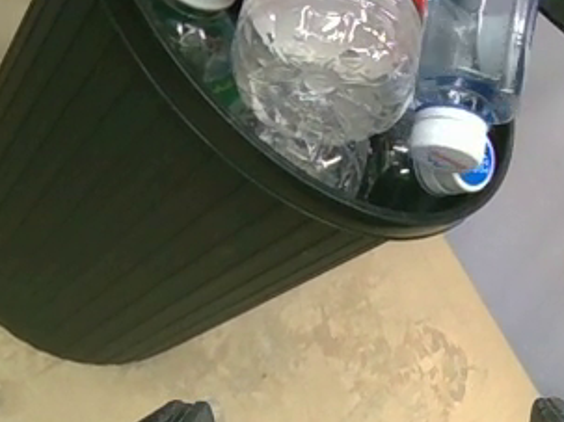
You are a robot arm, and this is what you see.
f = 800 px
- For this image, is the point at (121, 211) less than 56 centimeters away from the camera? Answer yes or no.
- Yes
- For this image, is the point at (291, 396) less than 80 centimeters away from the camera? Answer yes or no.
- Yes
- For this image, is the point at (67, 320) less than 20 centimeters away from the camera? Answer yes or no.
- No
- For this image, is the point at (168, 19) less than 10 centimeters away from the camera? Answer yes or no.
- No
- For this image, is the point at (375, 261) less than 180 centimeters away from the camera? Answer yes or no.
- Yes
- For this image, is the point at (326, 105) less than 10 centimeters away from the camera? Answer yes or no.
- No
